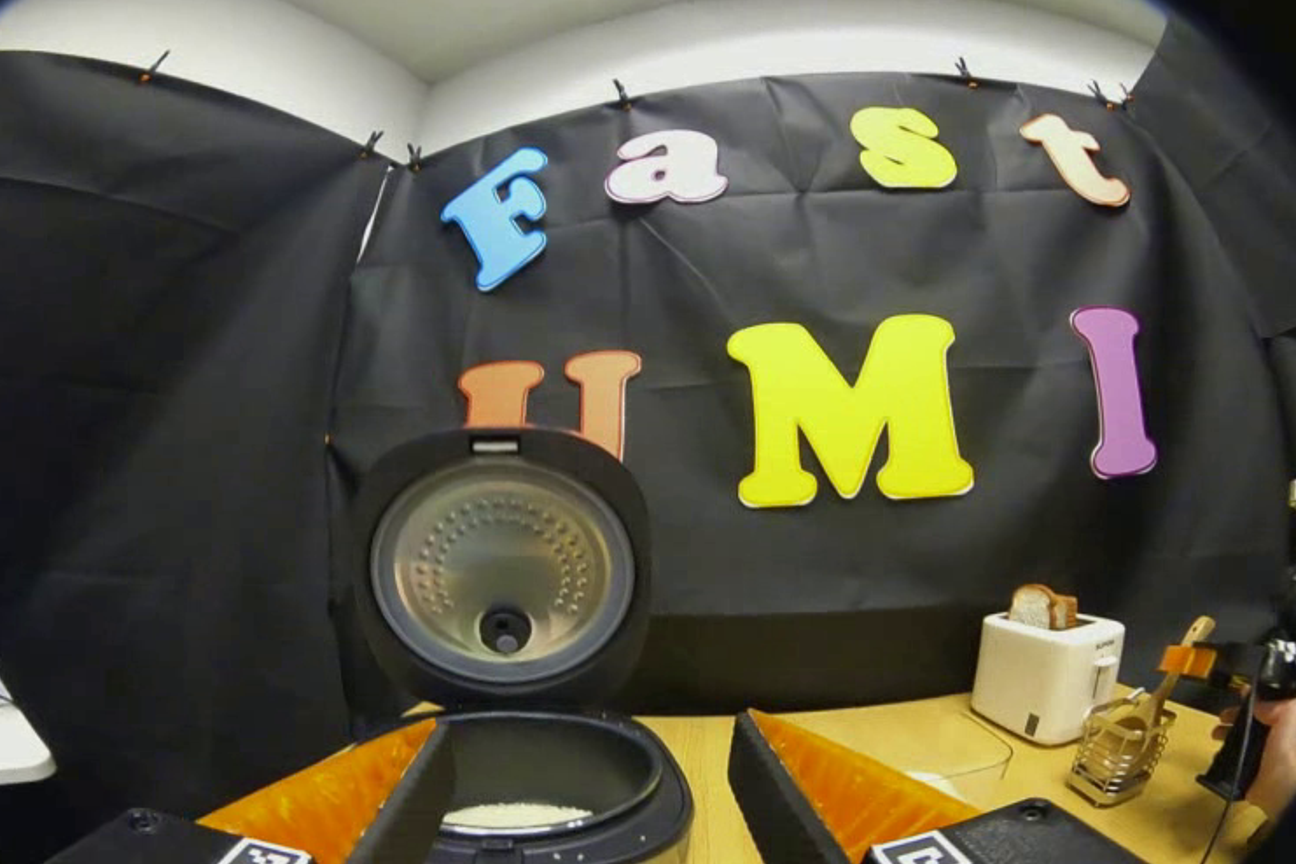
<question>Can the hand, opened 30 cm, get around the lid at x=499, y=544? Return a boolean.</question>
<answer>True</answer>
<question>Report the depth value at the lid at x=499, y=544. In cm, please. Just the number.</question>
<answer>40.1</answer>
